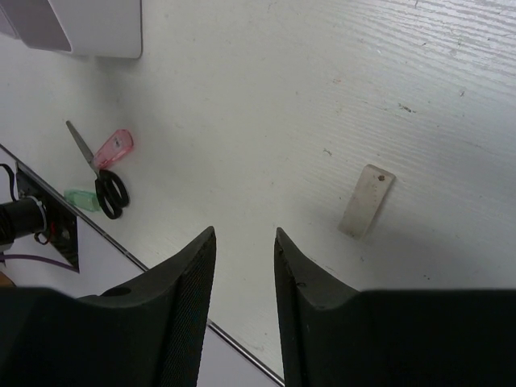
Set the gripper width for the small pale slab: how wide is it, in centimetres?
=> 2.0 centimetres
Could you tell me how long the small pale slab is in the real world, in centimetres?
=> 5.4 centimetres
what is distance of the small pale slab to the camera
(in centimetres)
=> 22.3 centimetres
